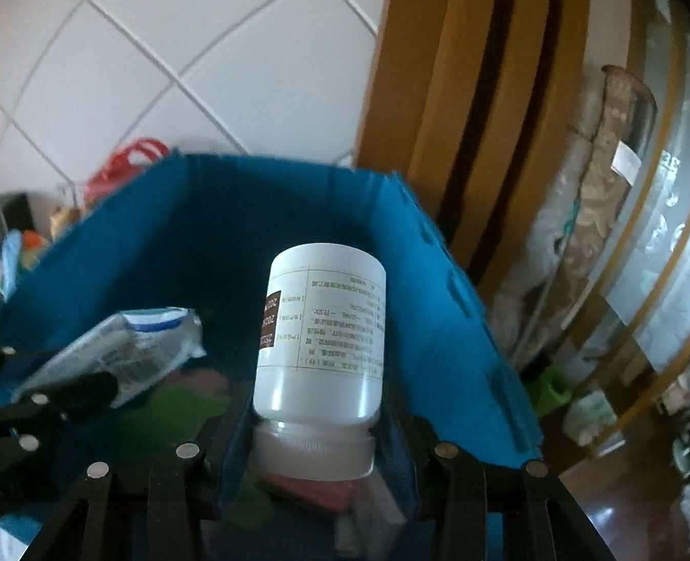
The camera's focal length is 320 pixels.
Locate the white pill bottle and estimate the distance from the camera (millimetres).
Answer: column 324, row 336, 93 mm
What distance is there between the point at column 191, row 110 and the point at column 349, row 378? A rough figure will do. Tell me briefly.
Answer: About 744 mm apart.
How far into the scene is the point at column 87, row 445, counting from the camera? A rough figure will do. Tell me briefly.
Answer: 217 mm.
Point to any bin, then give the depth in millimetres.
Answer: column 457, row 306, 257 mm
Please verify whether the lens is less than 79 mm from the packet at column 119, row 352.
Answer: No
